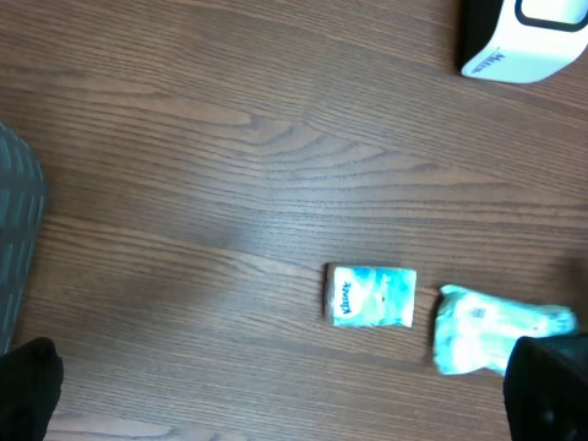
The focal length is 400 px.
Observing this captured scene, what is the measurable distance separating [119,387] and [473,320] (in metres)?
0.32

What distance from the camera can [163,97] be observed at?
338 mm

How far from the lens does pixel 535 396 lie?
3.51 inches

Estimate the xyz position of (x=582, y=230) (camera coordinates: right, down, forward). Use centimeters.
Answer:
(29.7, 1.1, 43.7)

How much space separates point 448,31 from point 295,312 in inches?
12.20

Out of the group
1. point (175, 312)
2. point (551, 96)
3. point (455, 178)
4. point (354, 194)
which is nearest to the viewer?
point (175, 312)

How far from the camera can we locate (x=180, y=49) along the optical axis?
1.120ft

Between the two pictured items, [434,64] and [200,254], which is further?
[434,64]

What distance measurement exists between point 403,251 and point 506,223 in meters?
0.11

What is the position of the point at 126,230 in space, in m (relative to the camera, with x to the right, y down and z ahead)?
(-0.144, 0.009, 0.330)

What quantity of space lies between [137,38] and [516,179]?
38.5 cm

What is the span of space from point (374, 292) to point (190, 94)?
234 millimetres

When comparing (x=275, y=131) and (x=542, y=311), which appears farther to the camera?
(x=542, y=311)

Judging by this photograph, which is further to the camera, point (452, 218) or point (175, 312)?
point (452, 218)

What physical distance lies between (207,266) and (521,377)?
28.2cm

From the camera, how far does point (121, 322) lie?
0.33m

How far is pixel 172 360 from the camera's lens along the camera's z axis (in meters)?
0.34

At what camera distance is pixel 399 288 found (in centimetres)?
35.4

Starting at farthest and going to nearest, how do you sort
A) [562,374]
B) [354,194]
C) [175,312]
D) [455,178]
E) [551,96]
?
[551,96] → [455,178] → [354,194] → [175,312] → [562,374]

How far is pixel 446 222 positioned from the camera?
401mm

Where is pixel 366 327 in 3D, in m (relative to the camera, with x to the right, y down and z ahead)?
(0.067, 0.101, 0.382)

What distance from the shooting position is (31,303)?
0.31 m

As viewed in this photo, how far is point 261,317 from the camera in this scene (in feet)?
1.17
